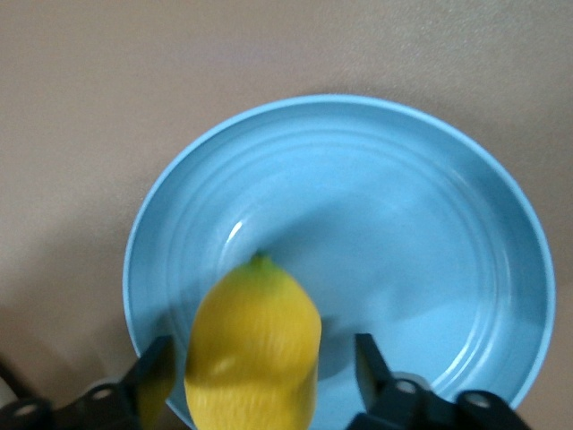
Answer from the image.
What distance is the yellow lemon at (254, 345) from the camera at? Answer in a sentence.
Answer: Relative to the camera, the yellow lemon at (254, 345) sits at a depth of 13.4 cm.
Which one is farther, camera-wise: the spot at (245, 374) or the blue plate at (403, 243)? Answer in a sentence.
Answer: From the camera's viewpoint, the farther of the spot at (245, 374) and the blue plate at (403, 243) is the blue plate at (403, 243).
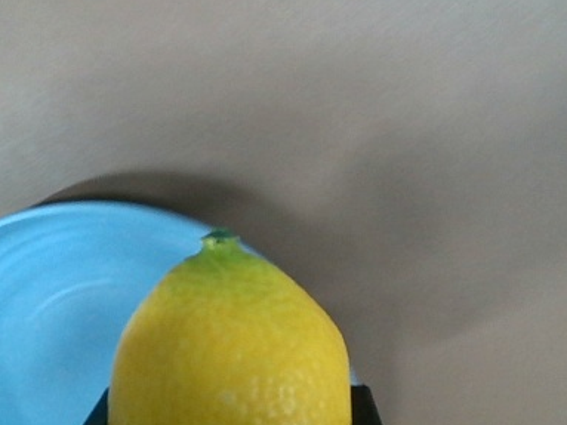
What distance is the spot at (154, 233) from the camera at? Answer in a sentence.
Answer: Relative to the camera, the spot at (154, 233) sits at a depth of 22.0 cm.
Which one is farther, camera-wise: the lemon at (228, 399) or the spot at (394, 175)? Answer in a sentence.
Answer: From the camera's viewpoint, the farther of the lemon at (228, 399) and the spot at (394, 175) is the spot at (394, 175).
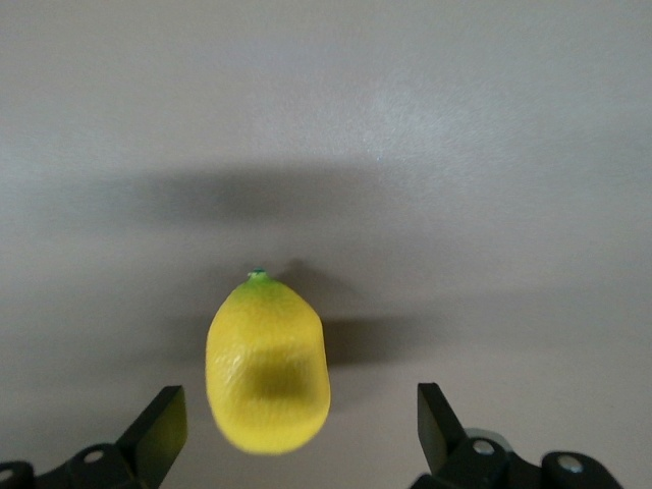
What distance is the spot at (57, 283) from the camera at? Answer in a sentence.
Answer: Relative to the camera, the spot at (57, 283) sits at a depth of 22.8 cm.
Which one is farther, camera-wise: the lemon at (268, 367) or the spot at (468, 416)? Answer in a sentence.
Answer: From the camera's viewpoint, the farther of the lemon at (268, 367) and the spot at (468, 416) is the spot at (468, 416).
